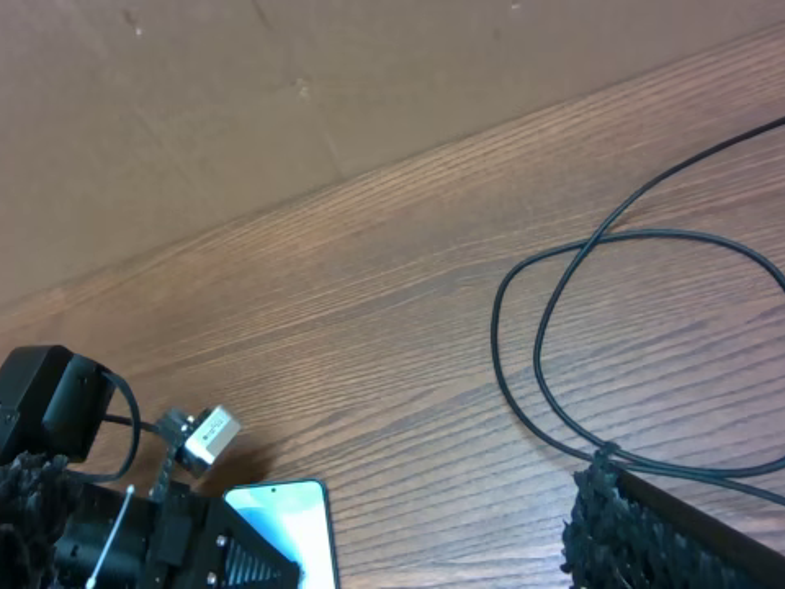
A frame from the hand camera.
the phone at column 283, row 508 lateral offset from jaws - left by 3.2cm
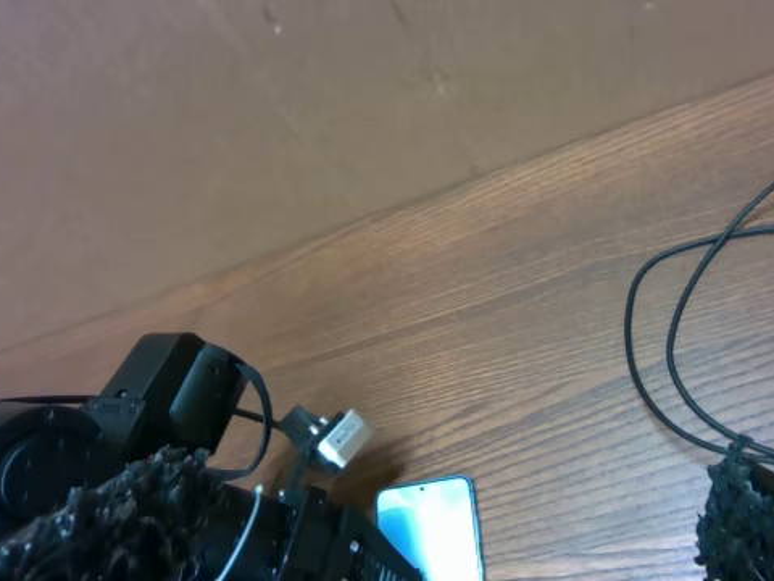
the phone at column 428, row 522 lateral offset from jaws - left by 2.6cm
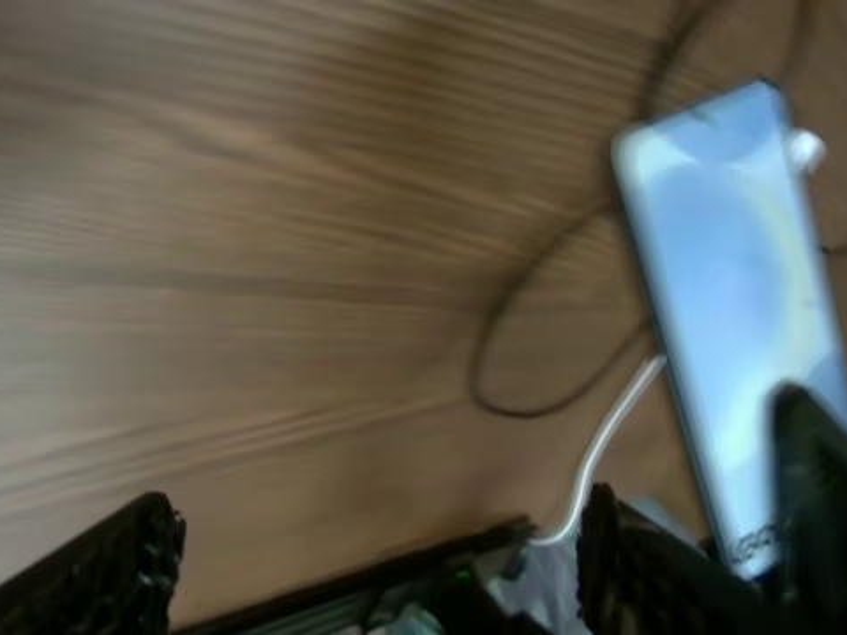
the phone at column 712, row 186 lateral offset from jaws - right by 10.6cm
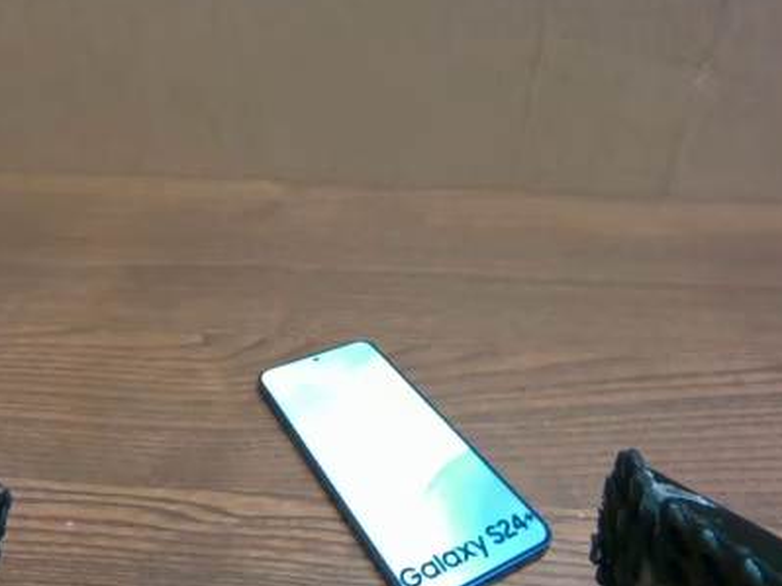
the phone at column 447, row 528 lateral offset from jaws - right by 6.2cm
